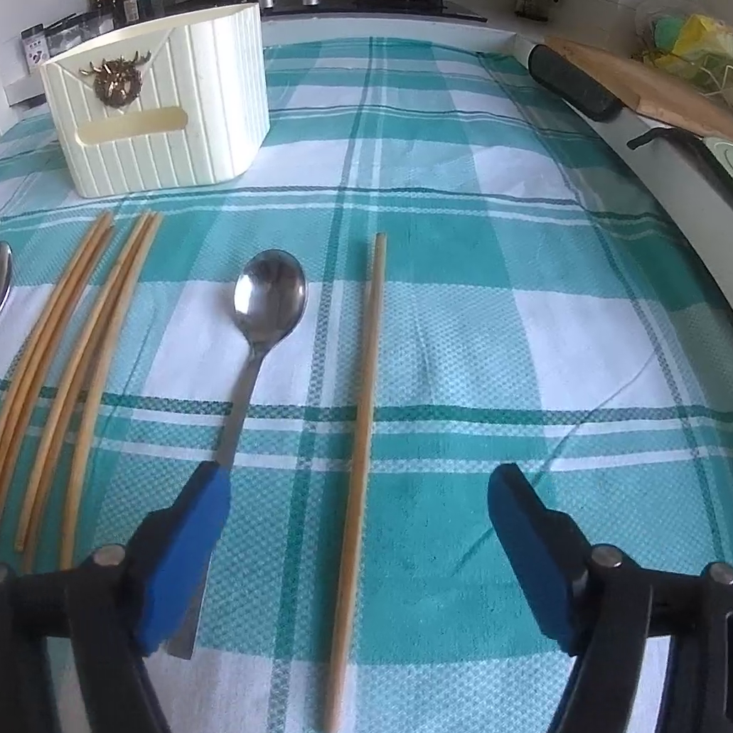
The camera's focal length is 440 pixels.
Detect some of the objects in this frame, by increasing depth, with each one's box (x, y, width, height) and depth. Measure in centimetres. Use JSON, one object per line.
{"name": "wooden chopstick", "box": [60, 213, 102, 355], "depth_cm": 17.6}
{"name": "metal spoon", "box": [165, 250, 142, 409], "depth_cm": 19.5}
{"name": "white storage box", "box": [41, 4, 228, 193], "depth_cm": 24.2}

